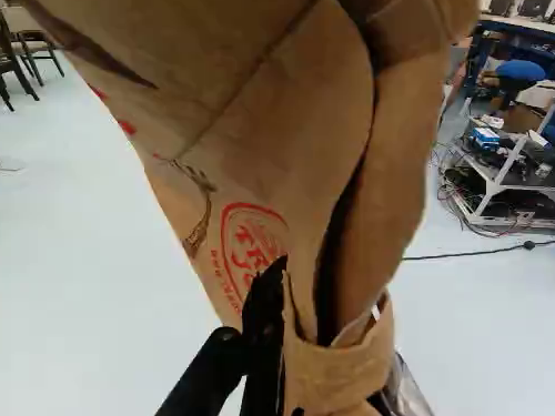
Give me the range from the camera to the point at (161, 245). 141 cm.
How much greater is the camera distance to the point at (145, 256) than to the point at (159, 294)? 18 cm.
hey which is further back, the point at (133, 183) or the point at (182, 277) The point at (133, 183).
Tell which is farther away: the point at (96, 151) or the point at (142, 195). The point at (96, 151).
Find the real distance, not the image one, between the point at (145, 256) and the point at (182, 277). 26 cm.
